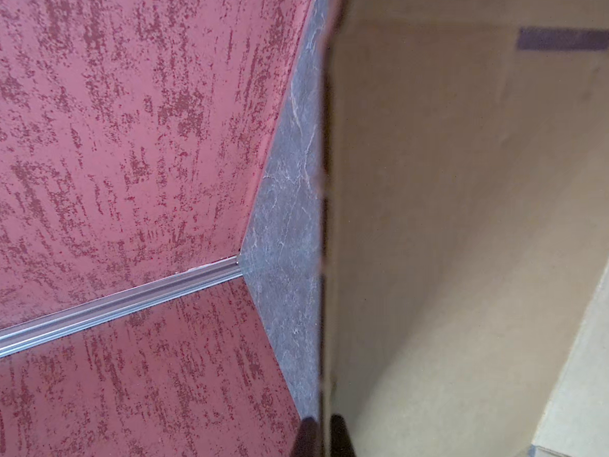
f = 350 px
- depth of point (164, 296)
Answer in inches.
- 29 inches
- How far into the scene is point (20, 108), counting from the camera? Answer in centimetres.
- 32 centimetres
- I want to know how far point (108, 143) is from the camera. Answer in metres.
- 0.40 metres
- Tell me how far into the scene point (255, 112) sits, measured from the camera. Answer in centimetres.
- 46 centimetres
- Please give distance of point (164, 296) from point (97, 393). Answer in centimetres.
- 19 centimetres
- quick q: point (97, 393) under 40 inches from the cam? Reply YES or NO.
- YES
